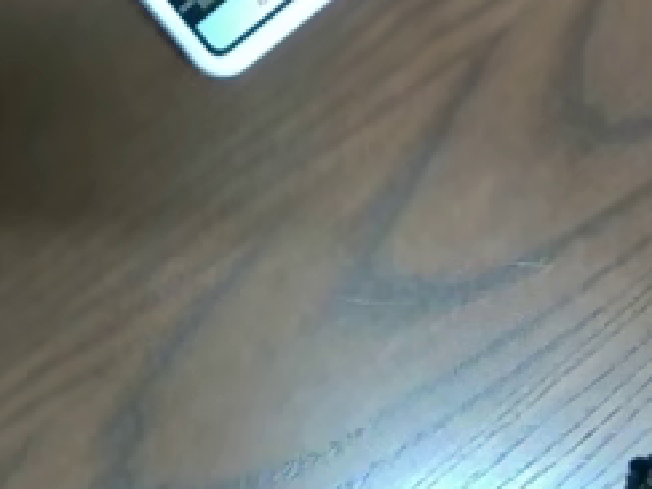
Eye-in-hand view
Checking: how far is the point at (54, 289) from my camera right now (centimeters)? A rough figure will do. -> 30
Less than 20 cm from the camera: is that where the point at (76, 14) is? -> no
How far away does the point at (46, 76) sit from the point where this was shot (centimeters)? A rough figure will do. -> 30
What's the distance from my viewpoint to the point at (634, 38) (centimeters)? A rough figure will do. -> 32
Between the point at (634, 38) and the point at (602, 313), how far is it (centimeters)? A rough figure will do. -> 10
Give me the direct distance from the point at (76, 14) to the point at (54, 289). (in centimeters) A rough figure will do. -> 10
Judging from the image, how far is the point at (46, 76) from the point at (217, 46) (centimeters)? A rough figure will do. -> 6
